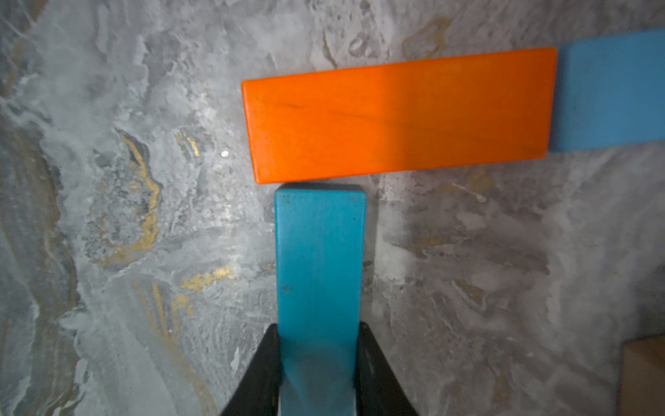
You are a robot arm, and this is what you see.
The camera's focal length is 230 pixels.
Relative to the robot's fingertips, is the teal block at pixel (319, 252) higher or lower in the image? higher
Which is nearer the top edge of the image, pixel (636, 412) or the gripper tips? the gripper tips
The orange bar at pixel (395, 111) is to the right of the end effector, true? yes
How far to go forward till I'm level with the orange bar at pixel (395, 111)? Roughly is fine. ~1 centimetre
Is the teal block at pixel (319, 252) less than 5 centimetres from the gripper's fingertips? yes
